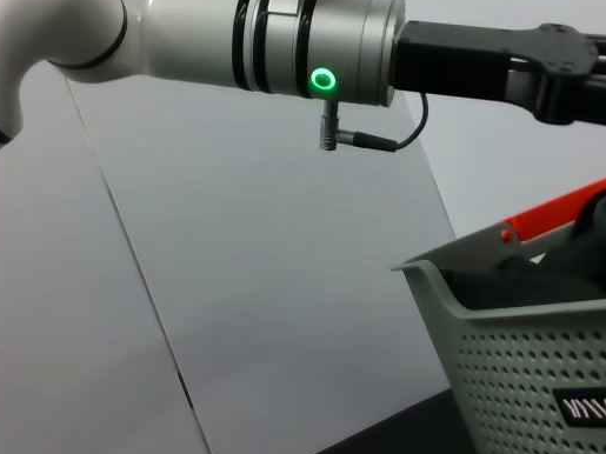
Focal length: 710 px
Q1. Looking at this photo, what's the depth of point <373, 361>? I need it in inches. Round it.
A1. Approx. 33 in.

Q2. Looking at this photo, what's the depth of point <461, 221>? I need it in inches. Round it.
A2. Approx. 35 in.

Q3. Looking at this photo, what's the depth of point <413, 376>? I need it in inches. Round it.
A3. Approx. 34 in.

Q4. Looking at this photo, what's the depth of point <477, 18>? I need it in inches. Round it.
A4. Approx. 30 in.

